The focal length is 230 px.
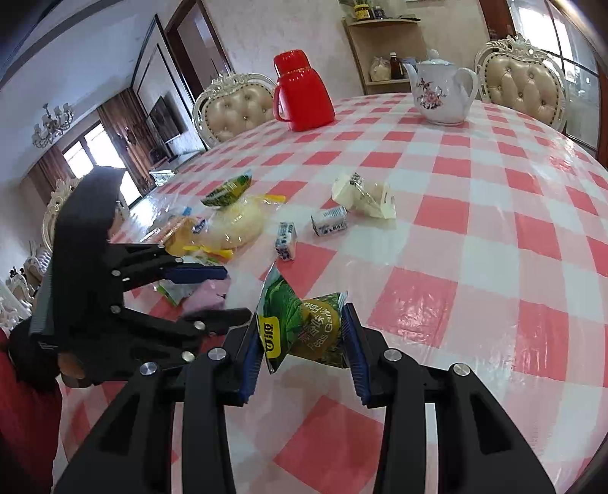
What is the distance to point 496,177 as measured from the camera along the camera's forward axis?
219mm

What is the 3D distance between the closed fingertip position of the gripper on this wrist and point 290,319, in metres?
0.029

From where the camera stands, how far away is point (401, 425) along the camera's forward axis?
46mm

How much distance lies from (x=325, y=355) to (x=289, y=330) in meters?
0.022

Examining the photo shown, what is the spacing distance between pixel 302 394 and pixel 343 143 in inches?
16.72

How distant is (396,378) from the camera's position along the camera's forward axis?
65 millimetres

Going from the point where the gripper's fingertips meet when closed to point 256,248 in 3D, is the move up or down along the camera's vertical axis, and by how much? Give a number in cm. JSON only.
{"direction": "up", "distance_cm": 4.1}

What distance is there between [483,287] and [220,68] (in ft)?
11.098

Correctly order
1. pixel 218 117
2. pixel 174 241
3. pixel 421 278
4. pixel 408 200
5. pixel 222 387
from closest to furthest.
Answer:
pixel 222 387 → pixel 421 278 → pixel 408 200 → pixel 174 241 → pixel 218 117

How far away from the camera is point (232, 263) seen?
0.820ft

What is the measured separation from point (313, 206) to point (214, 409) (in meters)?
0.255

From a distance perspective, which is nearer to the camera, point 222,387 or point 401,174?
point 222,387

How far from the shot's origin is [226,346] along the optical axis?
8.5 centimetres

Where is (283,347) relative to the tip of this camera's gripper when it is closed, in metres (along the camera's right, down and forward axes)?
(-0.011, 0.006, -0.031)

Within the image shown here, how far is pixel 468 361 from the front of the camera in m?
0.109

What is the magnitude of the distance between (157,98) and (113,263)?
4.139 meters

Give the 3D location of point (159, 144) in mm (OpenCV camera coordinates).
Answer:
(-2973, -2202, 3745)

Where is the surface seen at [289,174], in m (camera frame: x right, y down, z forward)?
(-0.026, -0.132, 0.378)

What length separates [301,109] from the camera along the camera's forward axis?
0.525 metres

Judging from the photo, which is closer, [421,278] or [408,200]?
[421,278]

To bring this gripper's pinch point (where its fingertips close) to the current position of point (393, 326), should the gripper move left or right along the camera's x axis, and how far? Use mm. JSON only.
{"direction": "right", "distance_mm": 59}

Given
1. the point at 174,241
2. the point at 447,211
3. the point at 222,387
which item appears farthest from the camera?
the point at 174,241

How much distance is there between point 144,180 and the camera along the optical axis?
4.000 m

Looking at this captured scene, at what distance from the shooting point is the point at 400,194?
250 mm

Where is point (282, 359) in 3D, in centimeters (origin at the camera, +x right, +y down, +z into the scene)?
(-1.0, 4.9, 9.9)

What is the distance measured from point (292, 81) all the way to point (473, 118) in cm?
46.1

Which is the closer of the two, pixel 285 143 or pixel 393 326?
pixel 393 326
